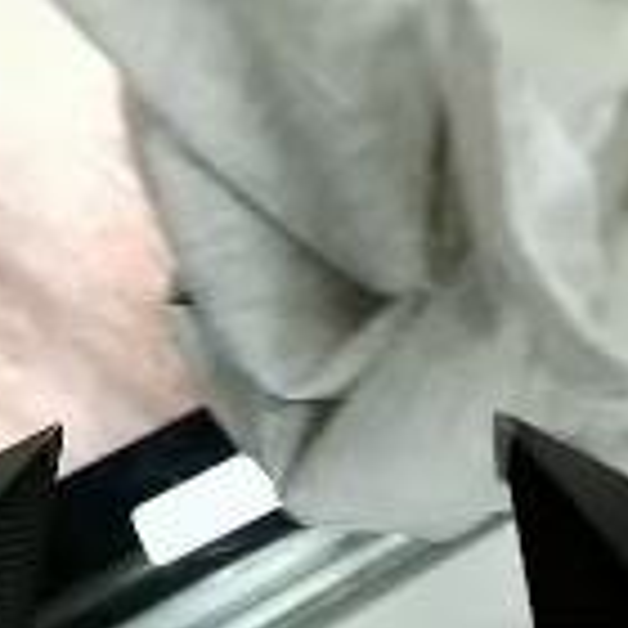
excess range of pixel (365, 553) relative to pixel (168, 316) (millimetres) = 70
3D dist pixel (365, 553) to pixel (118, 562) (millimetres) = 107
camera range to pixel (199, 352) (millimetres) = 385
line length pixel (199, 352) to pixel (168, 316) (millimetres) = 18
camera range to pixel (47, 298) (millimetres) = 370
